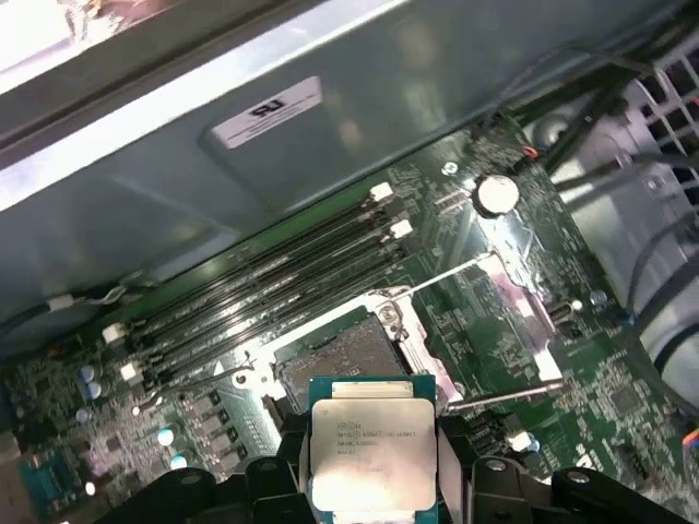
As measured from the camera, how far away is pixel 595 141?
24.5cm

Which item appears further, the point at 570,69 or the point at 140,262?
the point at 570,69

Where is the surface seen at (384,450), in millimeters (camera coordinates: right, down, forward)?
(12, 61, 144)

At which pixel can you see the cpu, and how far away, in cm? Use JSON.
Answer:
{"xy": [374, 452], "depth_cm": 14.4}

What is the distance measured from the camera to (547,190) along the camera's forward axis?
0.226 meters

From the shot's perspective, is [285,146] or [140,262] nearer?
[285,146]

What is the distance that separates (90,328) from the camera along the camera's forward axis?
22.7 centimetres

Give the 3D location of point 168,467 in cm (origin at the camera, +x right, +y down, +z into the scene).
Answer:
(-9.4, 10.4, 22.2)

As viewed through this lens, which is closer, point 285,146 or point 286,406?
point 285,146

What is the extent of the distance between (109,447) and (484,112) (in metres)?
0.261

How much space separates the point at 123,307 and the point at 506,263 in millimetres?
202

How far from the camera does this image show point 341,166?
0.654 ft

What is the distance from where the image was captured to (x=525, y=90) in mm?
225

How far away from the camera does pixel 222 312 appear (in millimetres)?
224

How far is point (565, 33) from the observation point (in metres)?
0.176

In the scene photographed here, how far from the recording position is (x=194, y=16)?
77 millimetres

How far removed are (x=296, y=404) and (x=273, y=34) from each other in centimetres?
18.0

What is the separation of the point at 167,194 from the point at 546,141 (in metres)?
0.205
